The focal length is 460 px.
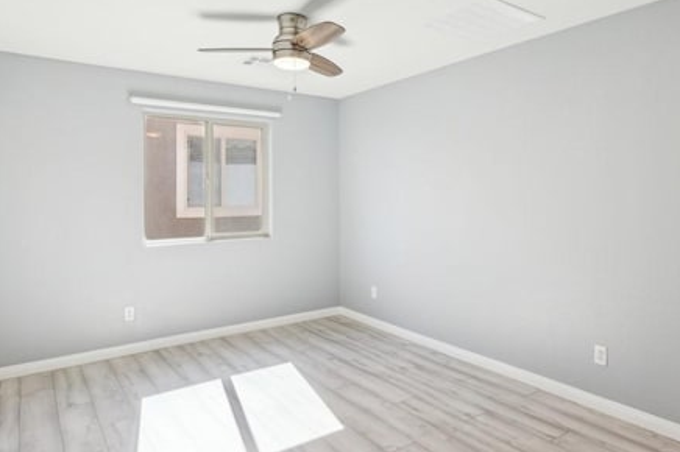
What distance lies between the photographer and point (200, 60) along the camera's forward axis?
3.89 meters

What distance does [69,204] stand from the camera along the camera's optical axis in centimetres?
403

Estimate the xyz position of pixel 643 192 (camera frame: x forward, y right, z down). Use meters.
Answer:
(2.69, 1.84, -0.20)

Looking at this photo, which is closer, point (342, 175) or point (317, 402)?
point (317, 402)

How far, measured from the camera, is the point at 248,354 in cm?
426

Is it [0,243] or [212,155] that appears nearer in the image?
[0,243]

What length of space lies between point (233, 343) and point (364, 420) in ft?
6.40

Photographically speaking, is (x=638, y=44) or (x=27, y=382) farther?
(x=27, y=382)

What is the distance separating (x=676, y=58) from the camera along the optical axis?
249cm

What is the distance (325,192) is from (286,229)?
2.16ft

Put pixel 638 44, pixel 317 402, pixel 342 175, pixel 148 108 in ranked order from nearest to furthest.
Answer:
pixel 638 44, pixel 317 402, pixel 148 108, pixel 342 175

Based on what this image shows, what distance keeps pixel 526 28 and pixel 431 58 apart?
90 centimetres

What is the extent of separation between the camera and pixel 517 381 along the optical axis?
3492 millimetres

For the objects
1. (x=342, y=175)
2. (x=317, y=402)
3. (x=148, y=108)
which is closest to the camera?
(x=317, y=402)

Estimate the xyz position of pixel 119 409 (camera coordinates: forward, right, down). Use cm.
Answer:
(328, -145, 121)

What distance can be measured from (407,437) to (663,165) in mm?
2189

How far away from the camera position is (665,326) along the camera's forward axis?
2.64m

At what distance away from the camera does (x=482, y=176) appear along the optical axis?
12.2 ft

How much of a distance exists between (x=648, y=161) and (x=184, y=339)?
13.4 feet

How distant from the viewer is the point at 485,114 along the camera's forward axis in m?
3.66

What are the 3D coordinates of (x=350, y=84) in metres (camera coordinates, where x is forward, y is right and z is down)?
(4.70, 0.11, -1.46)

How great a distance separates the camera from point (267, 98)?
4947mm

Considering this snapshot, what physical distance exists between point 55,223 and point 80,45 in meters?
1.45
